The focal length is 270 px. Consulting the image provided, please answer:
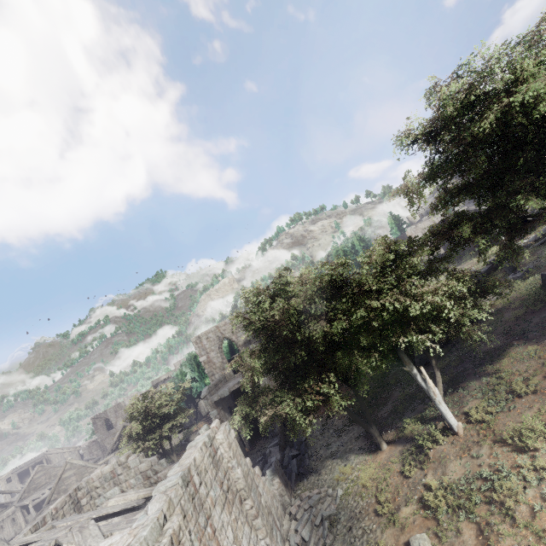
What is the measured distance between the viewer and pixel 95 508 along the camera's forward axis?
49.4ft

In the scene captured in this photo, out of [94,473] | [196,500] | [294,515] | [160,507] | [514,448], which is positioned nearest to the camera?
[160,507]

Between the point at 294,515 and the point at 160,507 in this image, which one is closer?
the point at 160,507

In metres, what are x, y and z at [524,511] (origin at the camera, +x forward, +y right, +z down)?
(7.38, 6.79, 6.45)

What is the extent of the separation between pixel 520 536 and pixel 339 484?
8.36 metres

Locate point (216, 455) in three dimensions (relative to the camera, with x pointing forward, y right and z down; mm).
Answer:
(10273, -2135, 6886)

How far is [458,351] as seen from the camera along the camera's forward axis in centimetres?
1630

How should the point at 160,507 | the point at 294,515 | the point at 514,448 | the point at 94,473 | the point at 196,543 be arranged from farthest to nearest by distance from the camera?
the point at 94,473
the point at 294,515
the point at 514,448
the point at 196,543
the point at 160,507

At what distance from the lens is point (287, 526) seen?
41.4ft

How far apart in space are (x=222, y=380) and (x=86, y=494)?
38.2ft

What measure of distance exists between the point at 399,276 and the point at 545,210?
18.1 ft

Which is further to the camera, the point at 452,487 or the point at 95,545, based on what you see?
the point at 452,487

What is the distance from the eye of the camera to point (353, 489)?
12.7m

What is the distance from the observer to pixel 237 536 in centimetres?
899

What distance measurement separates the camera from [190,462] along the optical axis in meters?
8.59

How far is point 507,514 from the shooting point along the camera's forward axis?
25.0ft

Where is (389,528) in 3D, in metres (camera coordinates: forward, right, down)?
(9.66, 4.12, 9.04)

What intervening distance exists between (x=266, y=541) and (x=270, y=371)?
6.32 m

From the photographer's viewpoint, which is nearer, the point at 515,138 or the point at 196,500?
the point at 196,500

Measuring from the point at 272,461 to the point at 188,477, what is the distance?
894 centimetres

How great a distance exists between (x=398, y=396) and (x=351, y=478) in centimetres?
606

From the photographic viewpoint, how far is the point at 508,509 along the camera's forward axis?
297 inches

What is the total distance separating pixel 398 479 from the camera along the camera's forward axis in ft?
36.9
